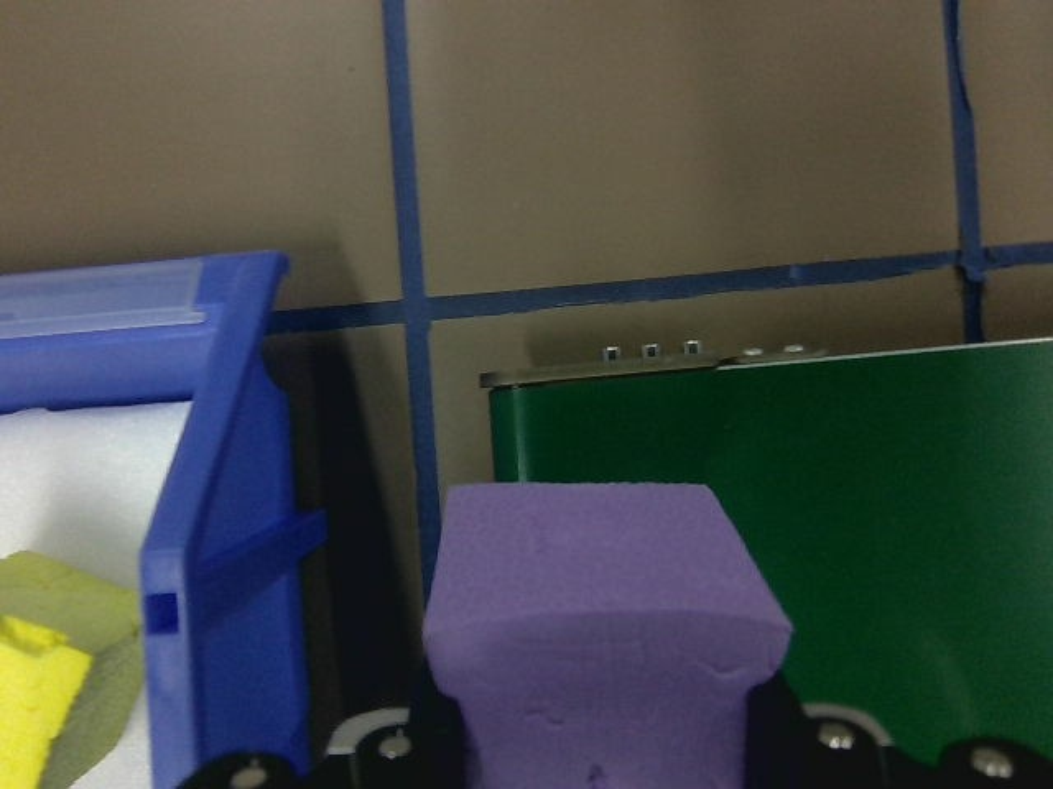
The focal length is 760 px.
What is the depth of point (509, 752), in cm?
12.2
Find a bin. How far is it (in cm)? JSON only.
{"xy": [137, 332], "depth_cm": 26.3}
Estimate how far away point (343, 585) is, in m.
0.327
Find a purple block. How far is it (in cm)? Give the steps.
Location: (604, 623)
Endpoints: (425, 636), (788, 636)
Apparent span = 788 - 425 = 363 px
True span ≈ 5.6 cm
Depth = focal length · true span / apparent span = 760 · 5.6 / 363 = 11.7 cm
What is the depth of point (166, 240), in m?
0.327
